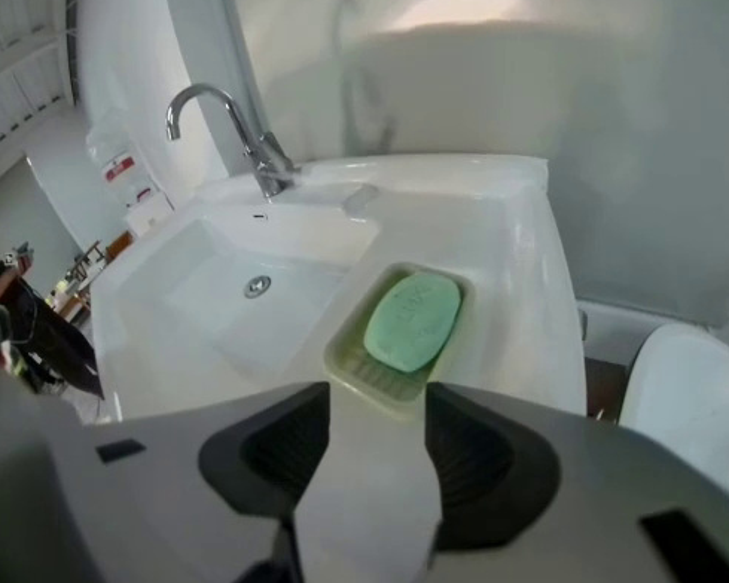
1. How far from the camera would you say point (362, 107) is (meters)?
Around 0.415 metres.
2. How far from the camera would you say point (527, 377) is (meters)?
Around 0.131 metres.
3. I want to know how far point (319, 97) is from the camera. In meters, please.
Around 0.433 metres.
4. Is point (445, 458) or point (438, 137) the nearer one?
Point (445, 458).
5. Range to point (484, 262) (meters)?
Around 0.221 metres.
6. So how far away from us is point (308, 269) in this picture (meters)?
Around 0.460 metres.
7. How long would a straight line from point (527, 377) to point (445, 458) be (meters)?
Around 0.086 metres.
